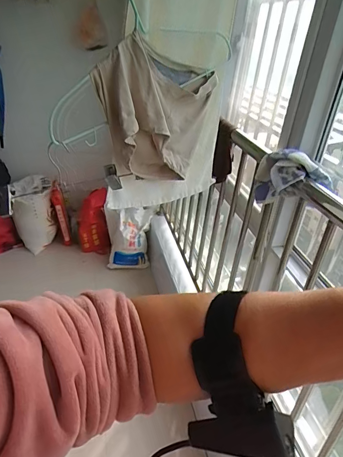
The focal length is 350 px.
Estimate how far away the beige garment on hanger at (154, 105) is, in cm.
72.8
